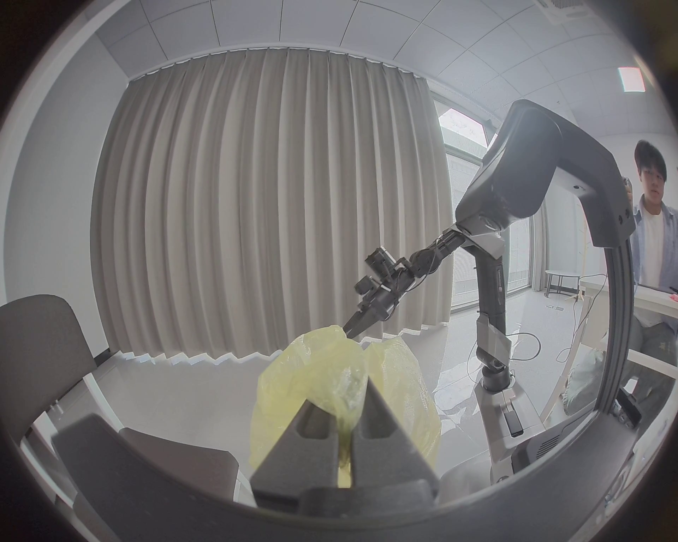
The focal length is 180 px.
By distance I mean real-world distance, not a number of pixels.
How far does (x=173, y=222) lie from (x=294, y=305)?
1148 mm

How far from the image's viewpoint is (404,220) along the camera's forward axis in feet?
4.842

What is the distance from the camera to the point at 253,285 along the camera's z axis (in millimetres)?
1268

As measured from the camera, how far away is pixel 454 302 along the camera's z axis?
1935 millimetres

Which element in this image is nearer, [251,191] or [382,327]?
[251,191]

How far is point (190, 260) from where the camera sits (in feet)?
3.679

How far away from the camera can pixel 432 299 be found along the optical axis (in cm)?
164.3

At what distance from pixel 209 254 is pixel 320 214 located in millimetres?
896

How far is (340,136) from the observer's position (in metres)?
1.274

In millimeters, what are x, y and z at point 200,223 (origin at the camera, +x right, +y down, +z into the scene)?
(-1007, -357, 1097)

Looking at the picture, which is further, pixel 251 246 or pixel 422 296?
pixel 422 296

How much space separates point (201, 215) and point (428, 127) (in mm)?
2214

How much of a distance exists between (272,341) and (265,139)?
62.43 inches

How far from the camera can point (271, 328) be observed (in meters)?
1.364

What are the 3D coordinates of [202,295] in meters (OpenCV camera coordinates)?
(-1.017, 0.168, 1.161)

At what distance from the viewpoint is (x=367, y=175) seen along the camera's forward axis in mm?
1352

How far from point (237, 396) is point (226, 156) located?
5.338 ft

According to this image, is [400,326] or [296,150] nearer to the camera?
[296,150]

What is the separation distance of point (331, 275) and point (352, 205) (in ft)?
1.830

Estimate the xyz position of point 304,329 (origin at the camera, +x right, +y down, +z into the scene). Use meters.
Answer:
(-0.268, 0.446, 1.392)

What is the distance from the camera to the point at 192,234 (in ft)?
3.529
